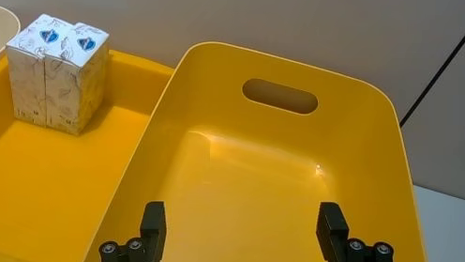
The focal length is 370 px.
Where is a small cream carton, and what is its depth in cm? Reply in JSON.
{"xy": [78, 59], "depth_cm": 32.8}
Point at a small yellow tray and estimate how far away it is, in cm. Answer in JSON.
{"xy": [15, 193], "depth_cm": 34.0}
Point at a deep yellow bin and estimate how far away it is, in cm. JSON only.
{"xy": [242, 170], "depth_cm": 41.0}
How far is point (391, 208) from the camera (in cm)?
29.6
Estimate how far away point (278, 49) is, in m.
0.362
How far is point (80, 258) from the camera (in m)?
0.314
